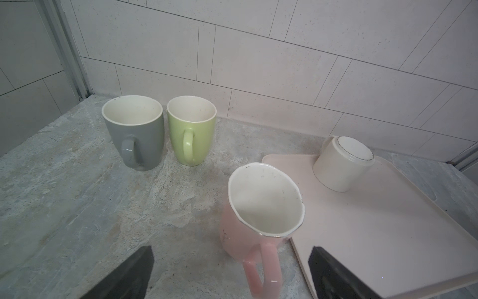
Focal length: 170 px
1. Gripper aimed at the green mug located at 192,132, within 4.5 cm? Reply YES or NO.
NO
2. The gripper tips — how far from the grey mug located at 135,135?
around 20.6 cm
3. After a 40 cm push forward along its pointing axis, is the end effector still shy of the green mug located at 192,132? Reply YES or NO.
NO
